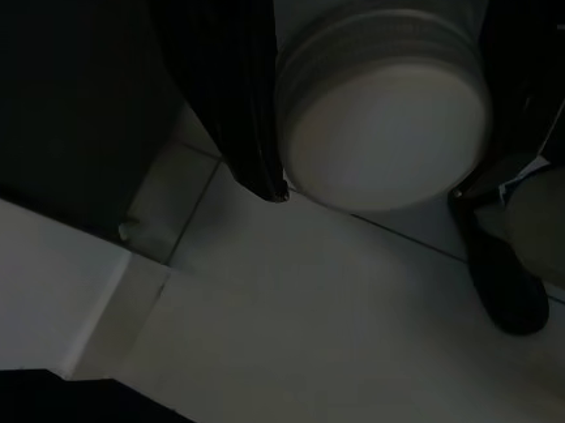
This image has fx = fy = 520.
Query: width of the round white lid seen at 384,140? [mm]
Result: It measures about 32 millimeters.
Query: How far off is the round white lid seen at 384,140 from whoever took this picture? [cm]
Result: Roughly 7.8 centimeters.
